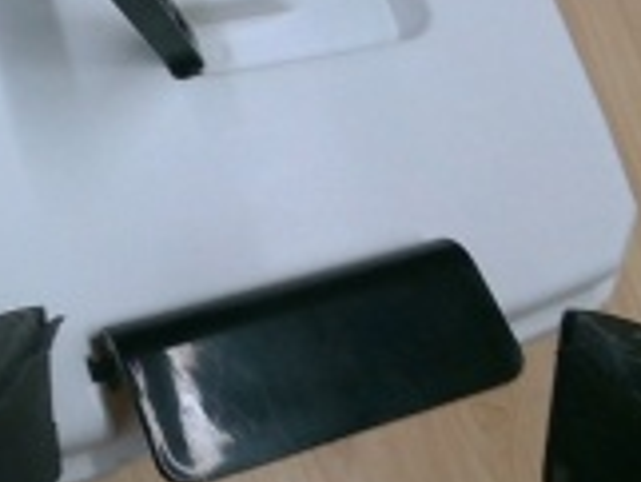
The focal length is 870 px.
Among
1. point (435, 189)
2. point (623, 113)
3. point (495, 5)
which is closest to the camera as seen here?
point (435, 189)

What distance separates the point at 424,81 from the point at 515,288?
0.048 metres

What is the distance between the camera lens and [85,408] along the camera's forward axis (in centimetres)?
13.8

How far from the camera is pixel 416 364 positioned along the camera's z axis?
5.77 inches

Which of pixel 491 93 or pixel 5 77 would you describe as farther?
pixel 491 93

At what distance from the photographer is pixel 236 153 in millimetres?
167

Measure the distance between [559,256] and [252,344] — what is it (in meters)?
0.078

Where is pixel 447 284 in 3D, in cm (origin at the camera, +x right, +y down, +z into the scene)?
(2.2, 0.8, 15.5)

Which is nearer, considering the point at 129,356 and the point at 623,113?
the point at 129,356

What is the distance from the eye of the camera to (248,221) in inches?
6.40

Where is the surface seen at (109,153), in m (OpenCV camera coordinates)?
(-0.039, -0.016, 0.158)

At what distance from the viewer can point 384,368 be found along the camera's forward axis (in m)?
0.144

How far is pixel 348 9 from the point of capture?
19.3cm

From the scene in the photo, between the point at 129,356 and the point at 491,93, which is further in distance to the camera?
the point at 491,93

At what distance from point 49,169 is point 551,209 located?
104 mm

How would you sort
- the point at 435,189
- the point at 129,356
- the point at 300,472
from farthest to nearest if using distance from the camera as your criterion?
the point at 300,472
the point at 435,189
the point at 129,356

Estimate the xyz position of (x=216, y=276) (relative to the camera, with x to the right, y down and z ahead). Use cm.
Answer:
(-1.9, 0.7, 15.6)

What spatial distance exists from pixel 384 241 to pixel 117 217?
52mm

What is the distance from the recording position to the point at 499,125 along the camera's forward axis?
0.193 metres

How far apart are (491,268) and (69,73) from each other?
9.1 centimetres

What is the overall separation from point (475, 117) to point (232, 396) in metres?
0.089

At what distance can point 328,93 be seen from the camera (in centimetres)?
17.9

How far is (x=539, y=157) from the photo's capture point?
0.195 m
